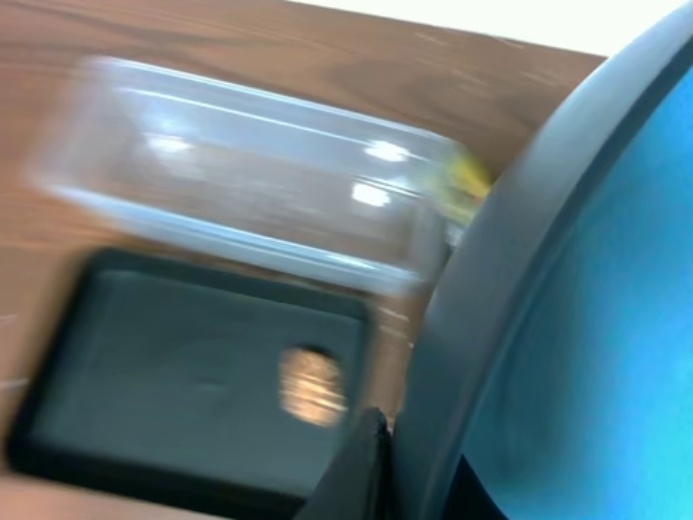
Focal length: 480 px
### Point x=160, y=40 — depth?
56.4 centimetres

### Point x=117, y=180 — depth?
49.4 centimetres

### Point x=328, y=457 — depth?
40.8 centimetres

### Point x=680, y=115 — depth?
9.1 centimetres

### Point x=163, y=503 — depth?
40.3 centimetres

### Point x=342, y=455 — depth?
7.2 centimetres

